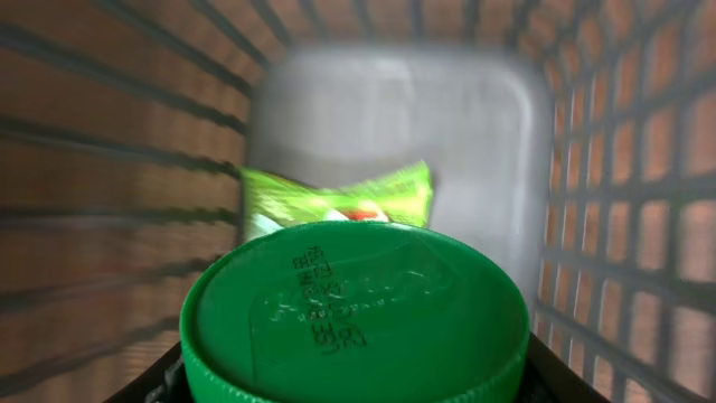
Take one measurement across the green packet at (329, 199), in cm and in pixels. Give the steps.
Actual span: about 14.4 cm
Edge pixels: (243, 204), (432, 194)
Apparent span = sqrt((432 - 243)^2 + (204 - 194)^2) = 189 px
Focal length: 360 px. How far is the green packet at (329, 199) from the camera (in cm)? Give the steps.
Depth = focal length * actual span / apparent span = 360 * 14.4 / 189 = 27.4 cm
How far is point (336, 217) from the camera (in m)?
0.254
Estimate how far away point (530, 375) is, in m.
0.063
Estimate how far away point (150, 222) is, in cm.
21.6
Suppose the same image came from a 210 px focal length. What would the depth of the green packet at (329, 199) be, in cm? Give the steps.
Depth = focal length * actual span / apparent span = 210 * 14.4 / 189 = 16.0 cm
